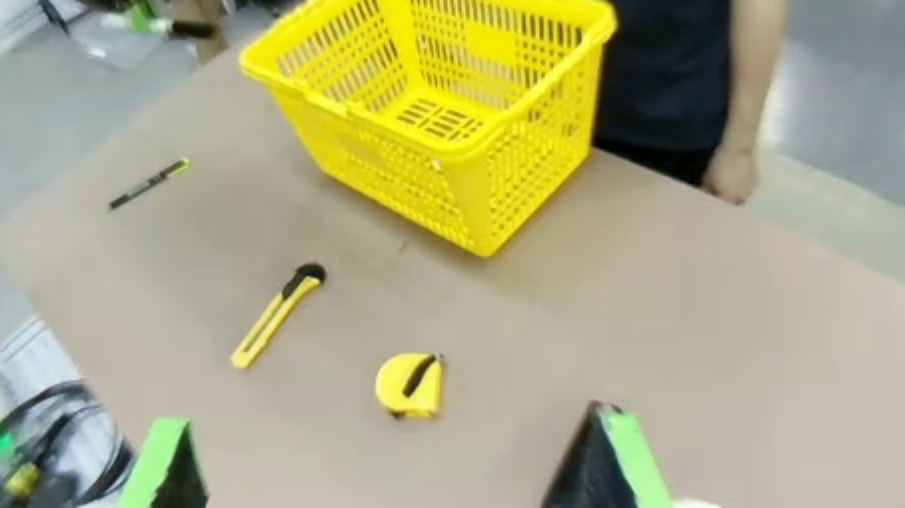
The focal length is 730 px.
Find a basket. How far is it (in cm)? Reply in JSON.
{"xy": [434, 87], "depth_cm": 96.0}
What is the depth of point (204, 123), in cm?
107.9
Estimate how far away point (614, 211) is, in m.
0.748
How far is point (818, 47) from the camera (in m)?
2.177
